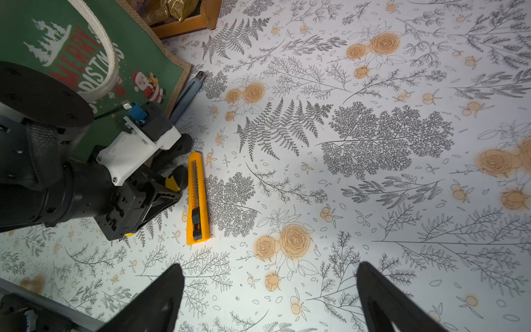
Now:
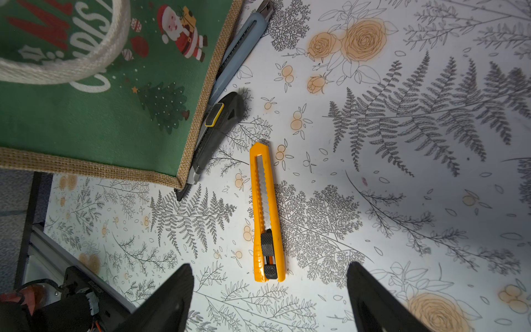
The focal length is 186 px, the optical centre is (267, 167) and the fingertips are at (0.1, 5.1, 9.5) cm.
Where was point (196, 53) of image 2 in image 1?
[158, 98]
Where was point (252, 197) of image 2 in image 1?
[188, 189]
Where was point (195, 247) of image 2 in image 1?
[143, 238]
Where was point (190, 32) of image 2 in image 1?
[154, 86]
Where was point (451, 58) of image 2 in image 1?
[292, 100]
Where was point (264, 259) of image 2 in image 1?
[193, 227]
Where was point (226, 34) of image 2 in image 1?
[178, 88]
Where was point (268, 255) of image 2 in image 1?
[195, 223]
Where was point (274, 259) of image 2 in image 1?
[200, 226]
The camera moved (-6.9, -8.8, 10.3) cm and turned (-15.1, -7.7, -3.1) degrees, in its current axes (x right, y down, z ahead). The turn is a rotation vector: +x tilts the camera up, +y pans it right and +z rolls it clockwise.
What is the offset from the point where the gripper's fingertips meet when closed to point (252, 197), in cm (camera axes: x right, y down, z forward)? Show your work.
Same point in image 1: (188, 189)
Lens distortion: small
Without the rotation = (188, 189) rotated by (15.1, 7.7, 3.1) degrees = (216, 136)
Shift in y = 136 - 197 = -61 px
Pixels from centre = 136 - 167 = -31 px
Depth = (focal length * move down - pixels from centre * move ahead) / shift = (186 * (-8.8) - (-31) * 10.3) / (-61) = (-1636.8 - (-319.3)) / (-61) = -1317.5 / (-61) = 21.6 cm
Right of the camera: about -1.8 cm
Down from the camera: about 3.2 cm
From the fingertips = (right, down, depth) - fingertips = (-1.8, 3.2, 21.6) - (0.1, 5.1, 9.5) = (-1.9, -1.9, 12.1) cm
Is that point where the fingertips would close? no
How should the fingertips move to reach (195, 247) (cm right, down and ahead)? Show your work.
Same point in image 1: (143, 238)
Lens distortion: small
Without the rotation = (143, 238) rotated by (15.1, 7.7, 3.1) degrees = (180, 178)
Shift in y = 178 - 247 = -69 px
Pixels from centre = 178 - 167 = 11 px
Depth = (focal length * move down - pixels from centre * move ahead) / shift = (186 * (-8.8) - 11 * 10.3) / (-69) = (-1636.8 - 113.3) / (-69) = -1750.1 / (-69) = 25.4 cm
Right of the camera: about -9.9 cm
Down from the camera: about 10.2 cm
From the fingertips = (right, down, depth) - fingertips = (-9.9, 10.2, 25.4) - (0.1, 5.1, 9.5) = (-10.0, 5.1, 15.9) cm
Is that point where the fingertips would close? no
